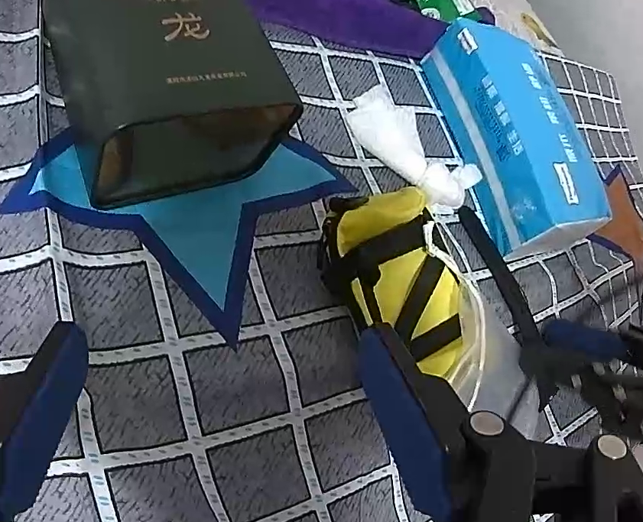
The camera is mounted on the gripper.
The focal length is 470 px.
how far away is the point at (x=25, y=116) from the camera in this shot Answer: ~0.166 m
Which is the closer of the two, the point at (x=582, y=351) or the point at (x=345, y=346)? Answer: the point at (x=345, y=346)
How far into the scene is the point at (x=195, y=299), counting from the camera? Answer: ~0.184 m
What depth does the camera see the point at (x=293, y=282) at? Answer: ~0.210 m
